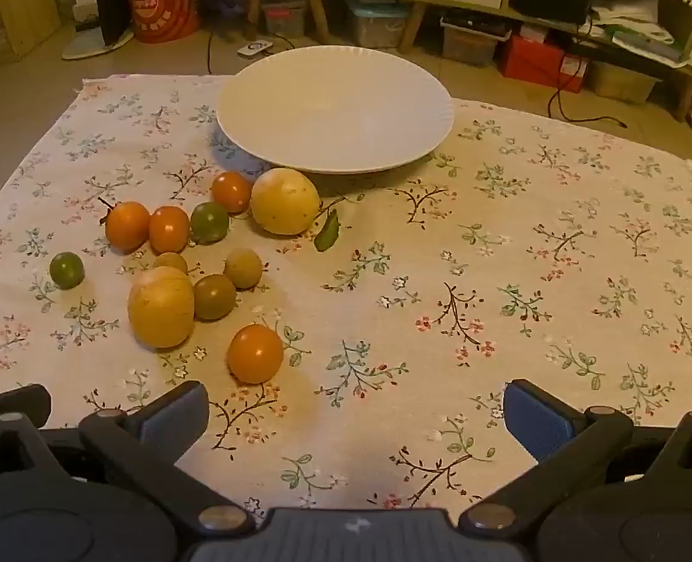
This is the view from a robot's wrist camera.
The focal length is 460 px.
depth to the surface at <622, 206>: 0.37 metres
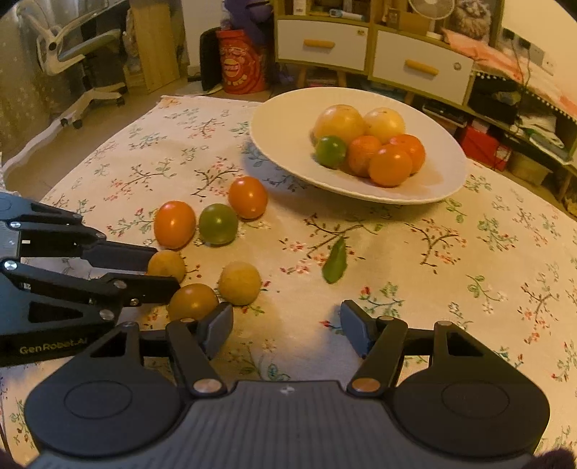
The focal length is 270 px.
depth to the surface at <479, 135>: 0.77 metres
